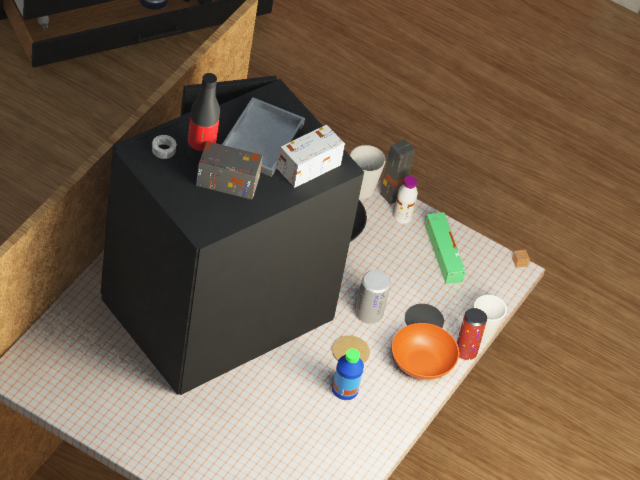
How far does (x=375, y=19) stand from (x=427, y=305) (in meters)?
1.74

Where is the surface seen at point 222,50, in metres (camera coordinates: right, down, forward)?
(-0.228, -0.444, 5.626)

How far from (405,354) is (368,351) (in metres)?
0.09

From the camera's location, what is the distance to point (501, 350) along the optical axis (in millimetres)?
6358

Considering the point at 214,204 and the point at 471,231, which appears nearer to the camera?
the point at 214,204

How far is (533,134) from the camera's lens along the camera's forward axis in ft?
22.59

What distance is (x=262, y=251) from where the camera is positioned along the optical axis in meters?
5.10

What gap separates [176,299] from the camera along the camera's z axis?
5.12 metres

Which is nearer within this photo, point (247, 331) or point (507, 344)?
point (247, 331)

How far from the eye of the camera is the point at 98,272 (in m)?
5.52

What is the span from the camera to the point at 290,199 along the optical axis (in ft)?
16.60

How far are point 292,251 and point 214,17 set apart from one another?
75.40 inches

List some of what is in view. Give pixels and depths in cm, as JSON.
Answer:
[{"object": "box", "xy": [445, 248], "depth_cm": 564.2}, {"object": "cup", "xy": [493, 313], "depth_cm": 554.3}]

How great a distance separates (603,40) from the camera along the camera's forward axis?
7.17 meters

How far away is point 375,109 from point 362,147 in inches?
45.57

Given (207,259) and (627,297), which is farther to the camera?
(627,297)

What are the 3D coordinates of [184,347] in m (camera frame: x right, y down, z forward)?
(-0.293, 0.232, 5.191)

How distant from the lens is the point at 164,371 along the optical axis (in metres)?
5.33
